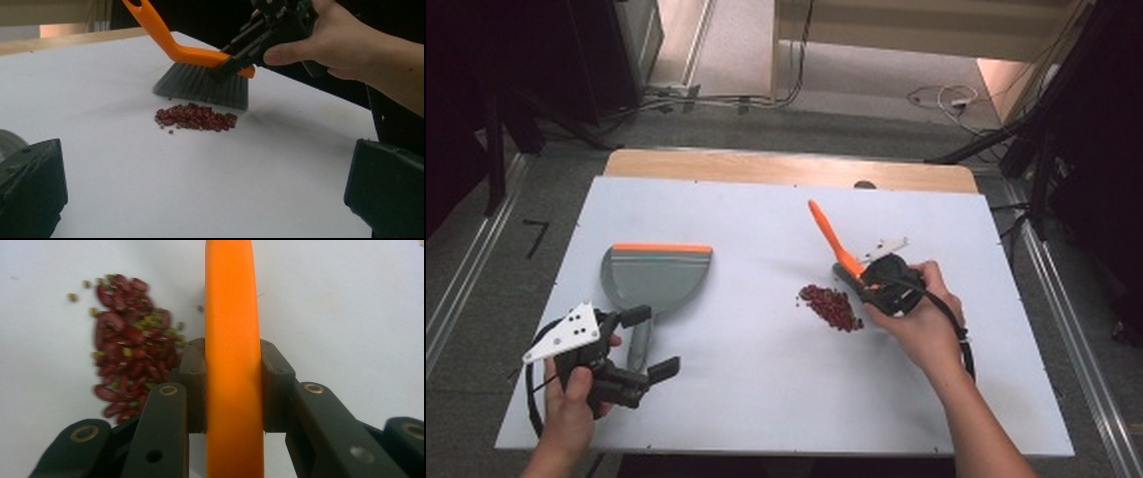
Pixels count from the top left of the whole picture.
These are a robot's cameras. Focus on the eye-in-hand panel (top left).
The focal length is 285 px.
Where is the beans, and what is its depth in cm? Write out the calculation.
Pixel: (195, 116)
Edges: (154, 114), (236, 119)
Size in the image = √((236 - 154)² + (119 - 114)²) = 82 px
True size ≈ 11.4 cm
Depth = focal length · true size / size in the image = 285 · 11.4 / 82 = 39.6 cm
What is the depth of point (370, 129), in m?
0.482
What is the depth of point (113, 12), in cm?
158.1
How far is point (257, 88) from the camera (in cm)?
52.8
